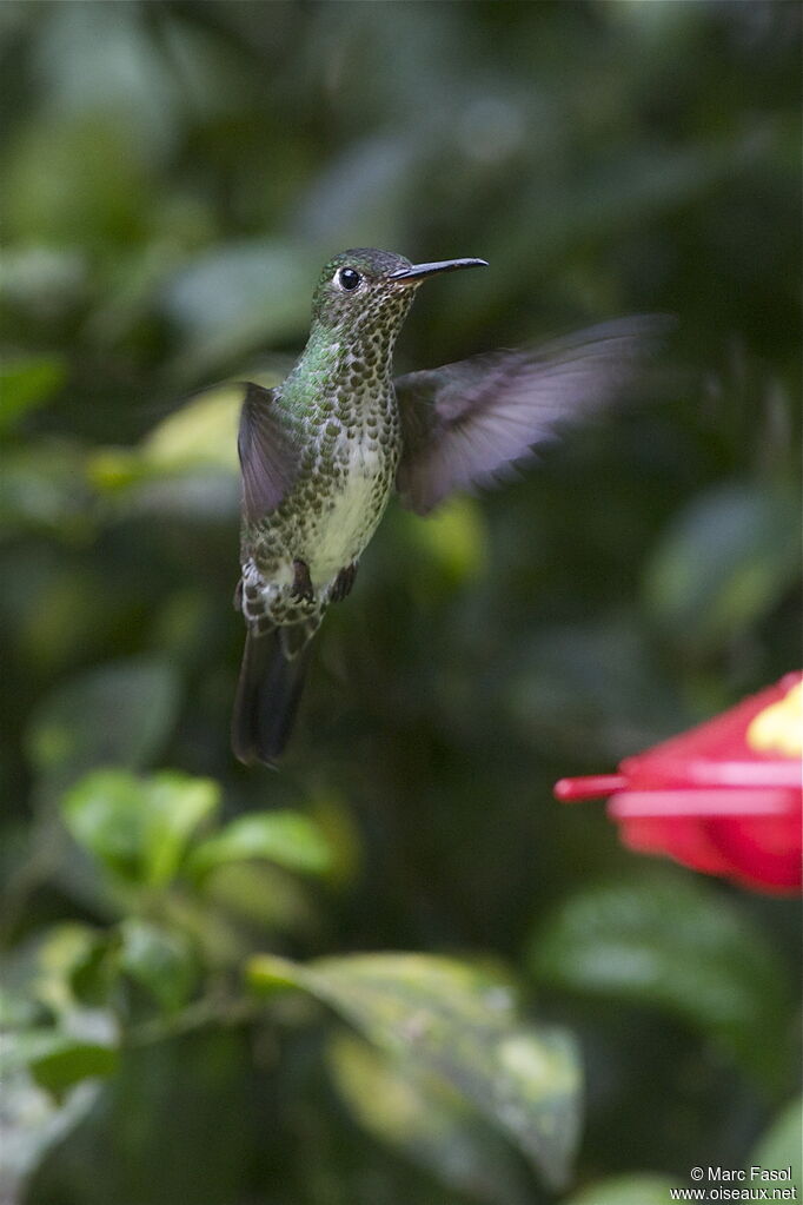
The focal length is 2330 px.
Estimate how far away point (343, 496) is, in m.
0.35
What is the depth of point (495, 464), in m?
0.39
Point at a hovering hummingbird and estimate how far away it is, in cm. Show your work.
Pixel: (377, 455)
Opposite edges: (232, 743), (485, 263)
Size in the image = √((485 − 232)² + (743 − 263)²) = 543 px
Real size ≈ 8.4 cm
Distance from the camera = focal length × real size / size in the image = 2330 × 8.4 / 543 = 36.0 cm
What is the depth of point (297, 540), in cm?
35.8
